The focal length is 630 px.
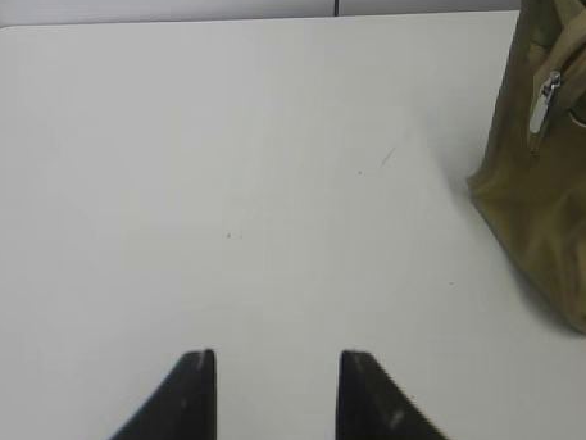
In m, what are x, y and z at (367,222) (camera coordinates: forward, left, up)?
(0.479, -0.056, -0.002)

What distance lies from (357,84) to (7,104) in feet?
1.10

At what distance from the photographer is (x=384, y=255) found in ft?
1.50

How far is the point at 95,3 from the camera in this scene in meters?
0.67

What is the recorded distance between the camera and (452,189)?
1.652 ft

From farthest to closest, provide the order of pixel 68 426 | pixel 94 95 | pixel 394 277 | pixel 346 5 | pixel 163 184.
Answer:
1. pixel 346 5
2. pixel 94 95
3. pixel 163 184
4. pixel 394 277
5. pixel 68 426

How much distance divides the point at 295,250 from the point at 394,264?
7.1 centimetres

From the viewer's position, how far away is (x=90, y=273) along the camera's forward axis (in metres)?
0.45

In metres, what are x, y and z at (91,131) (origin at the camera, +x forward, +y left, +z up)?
(0.563, 0.182, 0.080)

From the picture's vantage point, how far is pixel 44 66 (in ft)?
2.10

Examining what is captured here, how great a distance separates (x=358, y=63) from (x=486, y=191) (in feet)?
0.72

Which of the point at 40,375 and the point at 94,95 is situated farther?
the point at 94,95

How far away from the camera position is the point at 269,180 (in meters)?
0.51

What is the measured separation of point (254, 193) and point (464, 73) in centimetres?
25.2

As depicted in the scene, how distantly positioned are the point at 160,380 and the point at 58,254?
139mm

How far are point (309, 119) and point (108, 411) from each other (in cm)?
31.0

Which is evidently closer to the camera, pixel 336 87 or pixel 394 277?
pixel 394 277

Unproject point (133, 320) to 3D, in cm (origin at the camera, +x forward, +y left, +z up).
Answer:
(42.0, 10.7, -6.7)

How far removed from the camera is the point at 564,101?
0.38 metres

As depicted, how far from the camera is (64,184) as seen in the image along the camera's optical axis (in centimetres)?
51.4

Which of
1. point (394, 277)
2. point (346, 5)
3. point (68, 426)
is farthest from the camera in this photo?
point (346, 5)

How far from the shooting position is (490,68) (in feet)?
2.03
